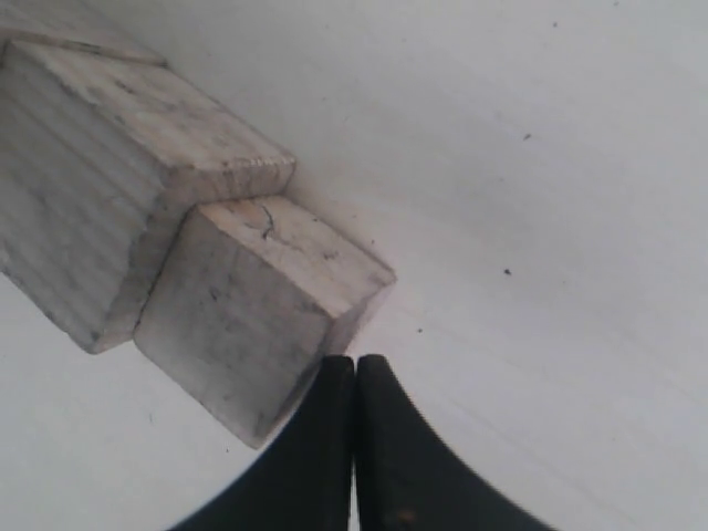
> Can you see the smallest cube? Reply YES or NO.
YES
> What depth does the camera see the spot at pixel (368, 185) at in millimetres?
137
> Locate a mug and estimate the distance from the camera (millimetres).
not in view
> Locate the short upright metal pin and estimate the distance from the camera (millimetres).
not in view
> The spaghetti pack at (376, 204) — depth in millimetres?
not in view
